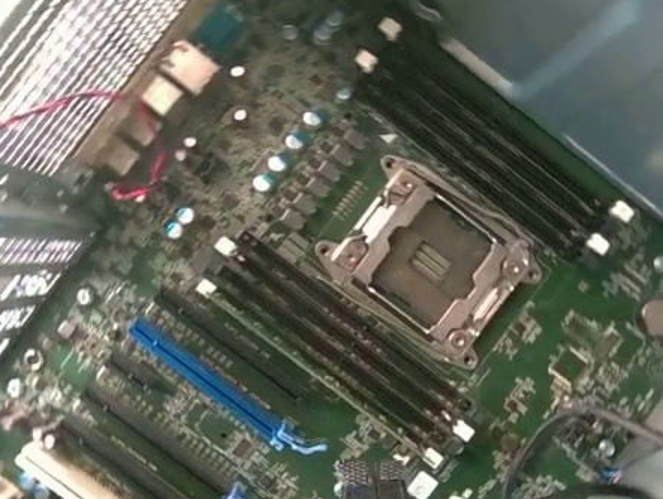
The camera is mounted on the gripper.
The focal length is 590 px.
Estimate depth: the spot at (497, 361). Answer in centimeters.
~30.4 cm
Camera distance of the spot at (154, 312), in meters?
~0.301 m
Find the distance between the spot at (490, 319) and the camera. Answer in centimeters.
~30.0 cm
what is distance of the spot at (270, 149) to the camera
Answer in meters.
~0.304 m
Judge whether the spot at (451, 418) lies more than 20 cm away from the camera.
yes
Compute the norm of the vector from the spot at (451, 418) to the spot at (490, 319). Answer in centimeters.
~5.4 cm
